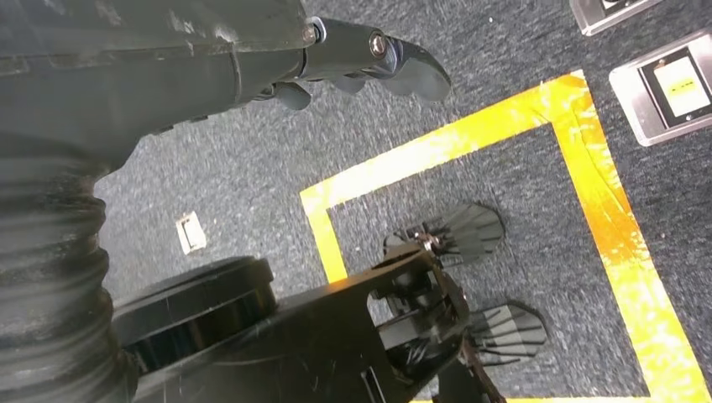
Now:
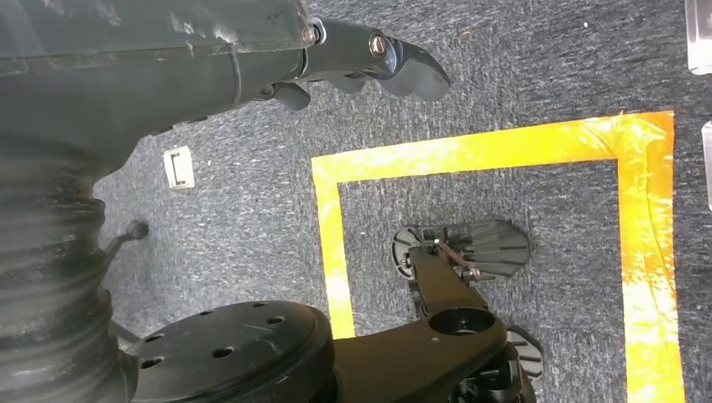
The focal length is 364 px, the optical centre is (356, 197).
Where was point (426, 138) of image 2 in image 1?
[390, 148]
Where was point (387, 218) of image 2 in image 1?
[375, 229]
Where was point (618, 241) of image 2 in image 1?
[575, 194]
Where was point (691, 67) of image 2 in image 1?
[583, 31]
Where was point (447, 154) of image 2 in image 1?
[411, 157]
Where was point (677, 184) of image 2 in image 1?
[607, 129]
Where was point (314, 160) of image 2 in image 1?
[302, 194]
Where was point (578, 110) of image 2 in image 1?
[507, 90]
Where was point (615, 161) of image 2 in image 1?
[549, 124]
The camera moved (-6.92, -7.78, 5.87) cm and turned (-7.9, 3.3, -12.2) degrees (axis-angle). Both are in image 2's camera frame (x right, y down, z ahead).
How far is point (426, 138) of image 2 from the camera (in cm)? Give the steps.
In image 1: (390, 148)
Lens distortion: small
With the camera's turn undone = (390, 148) rotated by (7.9, -3.3, 12.2) degrees = (385, 103)
Disparity in x = 385 - 426 = -41 px
Pixels from centre = 385 - 356 = 29 px
Depth = (focal length * move right - pixels from centre * move ahead) / disparity = (364 * (-6.92) - 29 * 5.87) / (-41) = (-2518.88 - 170.23) / (-41) = -2689.11 / (-41) = 65.6 cm
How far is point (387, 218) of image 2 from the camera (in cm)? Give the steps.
In image 1: (375, 229)
Lens distortion: small
With the camera's turn undone = (375, 229) rotated by (7.9, -3.3, 12.2) degrees = (352, 180)
Disparity in y = 180 - 218 = -38 px
Pixels from centre = 180 - 197 = -17 px
Depth = (focal length * move down - pixels from centre * move ahead) / disparity = (364 * (-7.78) - (-17) * 5.87) / (-38) = (-2831.92 - (-99.79)) / (-38) = -2732.13 / (-38) = 71.9 cm
